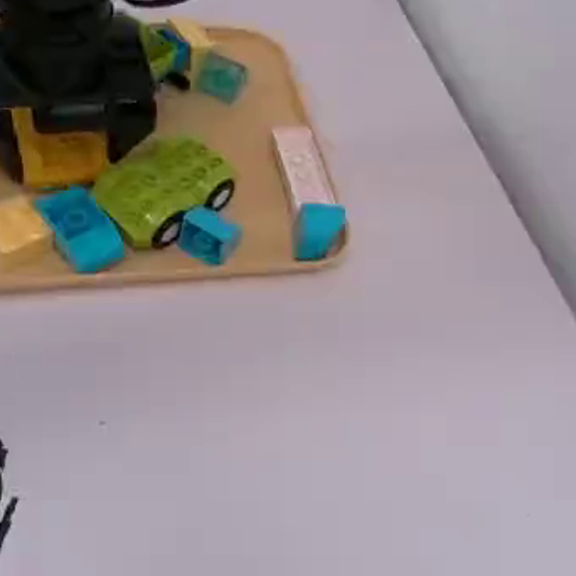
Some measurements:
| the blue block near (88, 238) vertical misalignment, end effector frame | Down: 11.9 centimeters |
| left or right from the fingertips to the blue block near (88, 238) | Left |
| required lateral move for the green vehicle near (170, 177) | Left |
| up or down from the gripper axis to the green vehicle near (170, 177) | Down |
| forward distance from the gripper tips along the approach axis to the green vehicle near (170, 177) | 34.7 centimeters |
